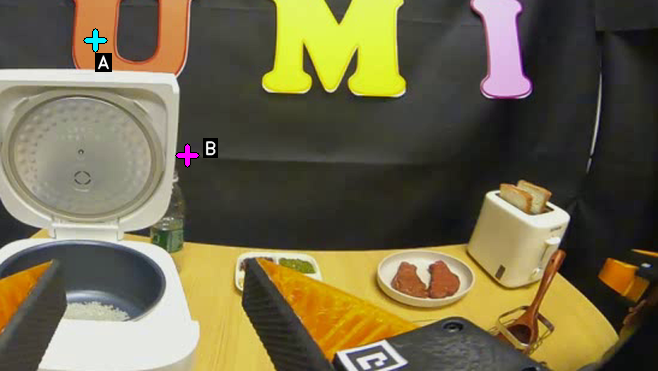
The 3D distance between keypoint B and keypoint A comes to 37.0 centimetres.
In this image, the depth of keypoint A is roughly 67.0 centimetres.
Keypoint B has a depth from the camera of 81.3 centimetres.
